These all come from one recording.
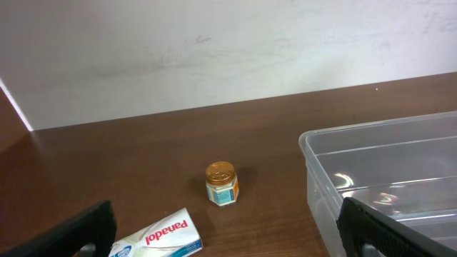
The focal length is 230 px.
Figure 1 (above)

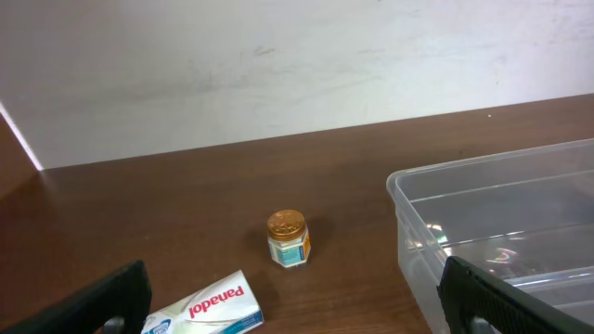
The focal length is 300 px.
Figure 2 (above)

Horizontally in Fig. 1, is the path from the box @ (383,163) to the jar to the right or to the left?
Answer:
left
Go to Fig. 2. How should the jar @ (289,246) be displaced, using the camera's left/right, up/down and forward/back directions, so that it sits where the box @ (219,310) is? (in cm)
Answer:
left: 6.0, down: 4.3, back: 4.9
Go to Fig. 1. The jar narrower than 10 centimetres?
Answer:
yes
